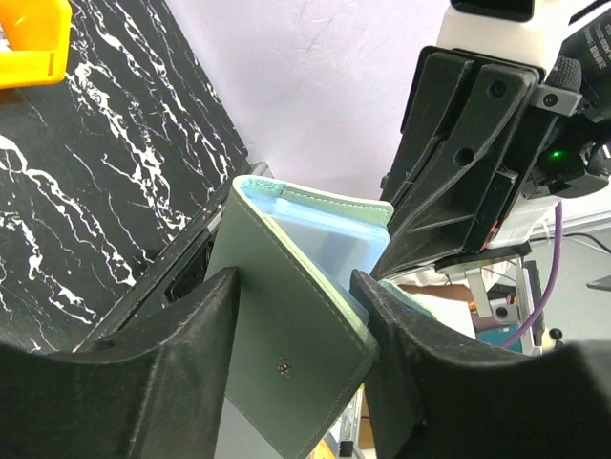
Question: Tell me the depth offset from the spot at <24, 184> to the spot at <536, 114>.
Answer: -135 mm

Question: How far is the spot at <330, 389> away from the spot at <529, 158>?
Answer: 158 mm

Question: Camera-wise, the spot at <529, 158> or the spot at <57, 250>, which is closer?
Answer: The spot at <529, 158>

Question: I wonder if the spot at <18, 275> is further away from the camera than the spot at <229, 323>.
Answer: Yes

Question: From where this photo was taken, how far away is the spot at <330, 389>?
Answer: 124 mm

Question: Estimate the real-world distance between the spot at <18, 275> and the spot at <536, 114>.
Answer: 372 mm

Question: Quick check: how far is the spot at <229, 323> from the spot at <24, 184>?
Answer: 295 mm

